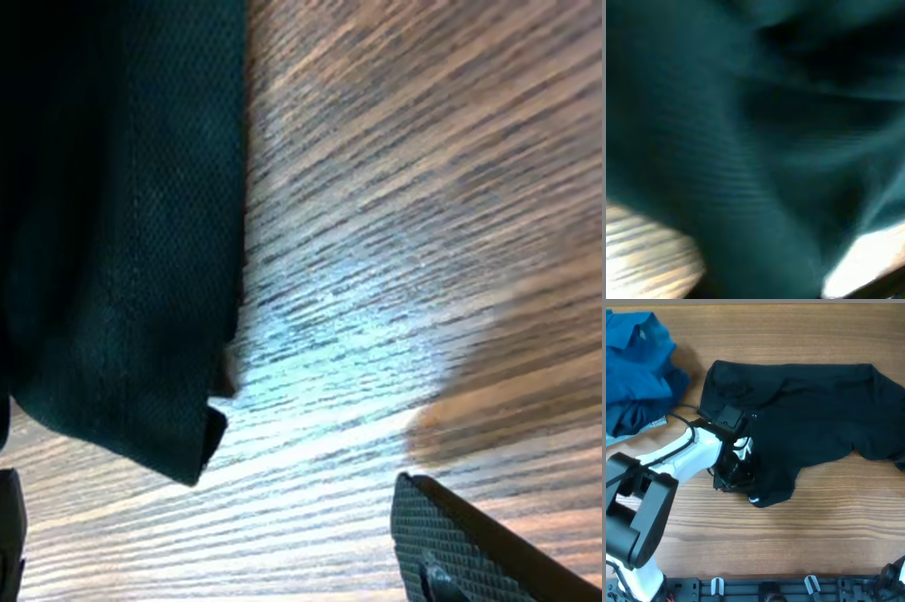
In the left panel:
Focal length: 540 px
> What vertical correction in the tool frame aligns the tool tip with the shirt at [193, 438]?
0.4 centimetres up
> Relative to my fingertips, how far to the side is the shirt at [193, 438]?
0.5 centimetres left
> What is the projected distance from the fingertips to the shirt at [193, 438] along the approach direction?
1.1 centimetres
